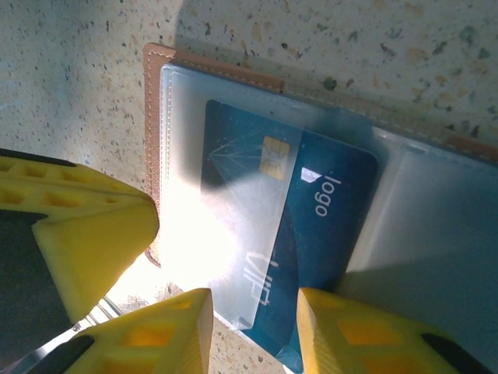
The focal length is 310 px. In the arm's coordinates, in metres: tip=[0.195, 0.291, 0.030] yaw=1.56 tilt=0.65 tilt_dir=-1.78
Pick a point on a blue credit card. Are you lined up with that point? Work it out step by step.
Blue credit card: at (332, 173)
Where the gripper would land if lowered vertically: (274, 284)
Gap right in the picture ≈ 0.017 m
Gap up in the picture ≈ 0.041 m
Picture right, in the arm's axes = (cos(yaw), sin(yaw)) = (cos(1.56), sin(1.56)) = (0.011, 1.000)
Picture up, in the arm's axes = (-sin(yaw), cos(yaw)) = (-1.000, 0.011)
Move = gap right · picture right + gap up · picture up = 0.017 · (0.011, 1.000) + 0.041 · (-1.000, 0.011) = (-0.041, 0.017) m
Target = tip + move = (0.195, 0.291) + (-0.041, 0.017) = (0.154, 0.308) m
Length of the move = √((-0.041)² + 0.017²) = 0.044 m
Lined up (within 0.02 m)? 0.044 ≥ 0.02, so no
